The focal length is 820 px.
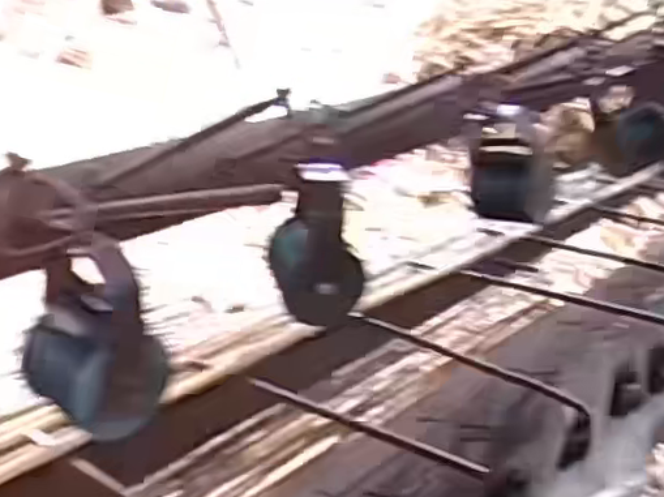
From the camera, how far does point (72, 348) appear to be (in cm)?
31.7

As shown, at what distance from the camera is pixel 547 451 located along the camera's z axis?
106.3cm

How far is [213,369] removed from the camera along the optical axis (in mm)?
681

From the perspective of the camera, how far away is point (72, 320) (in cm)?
31.9

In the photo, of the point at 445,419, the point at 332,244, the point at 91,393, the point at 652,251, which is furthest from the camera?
the point at 652,251

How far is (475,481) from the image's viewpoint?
2.931ft

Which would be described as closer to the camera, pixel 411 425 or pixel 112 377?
pixel 112 377

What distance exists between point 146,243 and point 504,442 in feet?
1.642

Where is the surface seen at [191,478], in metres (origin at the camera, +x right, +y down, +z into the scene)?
(-0.156, 0.255, 0.910)

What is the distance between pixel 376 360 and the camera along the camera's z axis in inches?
45.56

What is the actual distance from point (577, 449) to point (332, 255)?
83.8 cm

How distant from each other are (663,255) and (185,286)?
88.7 centimetres

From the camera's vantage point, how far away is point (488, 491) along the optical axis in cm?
92.2

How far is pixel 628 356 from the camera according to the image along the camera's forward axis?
1.263 meters

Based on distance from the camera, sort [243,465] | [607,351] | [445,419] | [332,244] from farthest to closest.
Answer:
[607,351] → [243,465] → [445,419] → [332,244]

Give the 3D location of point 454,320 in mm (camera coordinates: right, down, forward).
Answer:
(188, 110, 1261)

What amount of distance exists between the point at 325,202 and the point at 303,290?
0.047m

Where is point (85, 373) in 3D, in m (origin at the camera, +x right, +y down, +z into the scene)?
(-0.093, 0.047, 0.308)

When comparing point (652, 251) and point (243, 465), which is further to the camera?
point (652, 251)

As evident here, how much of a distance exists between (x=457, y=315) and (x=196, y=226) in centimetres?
43.9

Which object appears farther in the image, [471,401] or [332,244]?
[471,401]

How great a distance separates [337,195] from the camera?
1.329ft

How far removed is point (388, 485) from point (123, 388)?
520 mm
